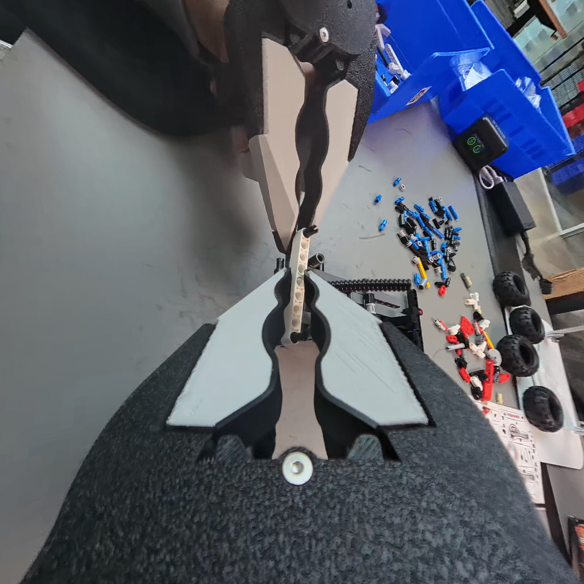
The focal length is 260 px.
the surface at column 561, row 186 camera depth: 3.56 meters
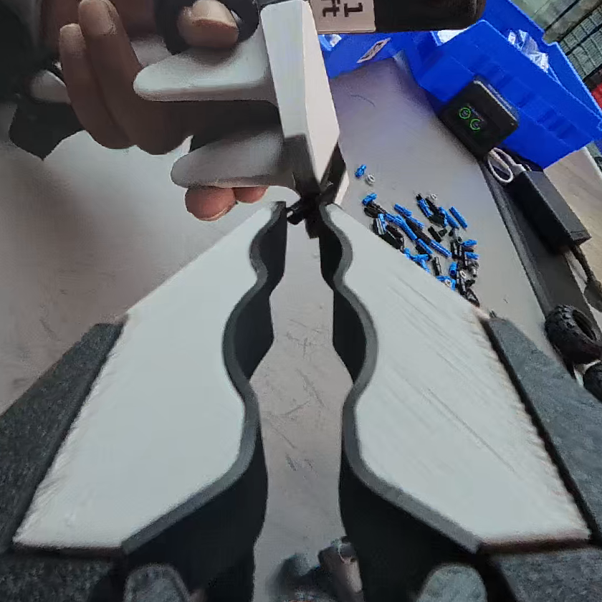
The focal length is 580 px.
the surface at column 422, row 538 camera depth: 0.07 meters
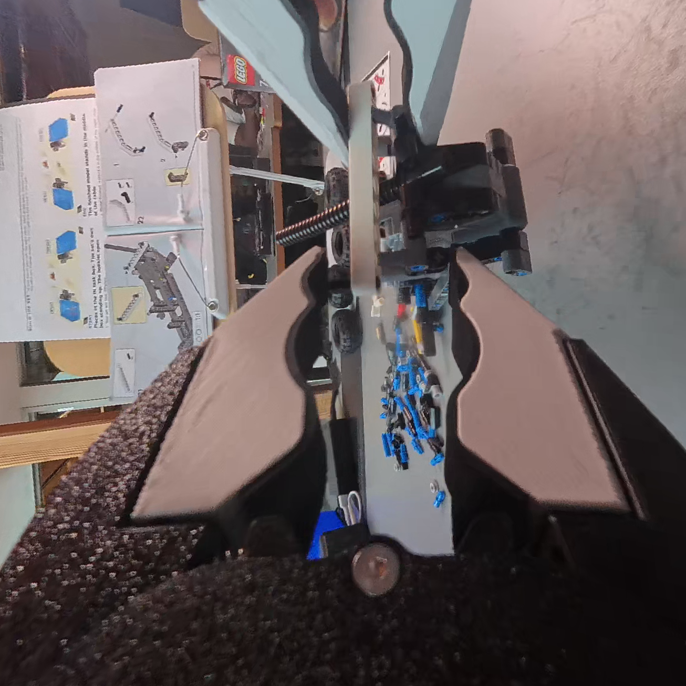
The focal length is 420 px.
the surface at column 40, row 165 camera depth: 0.54 meters
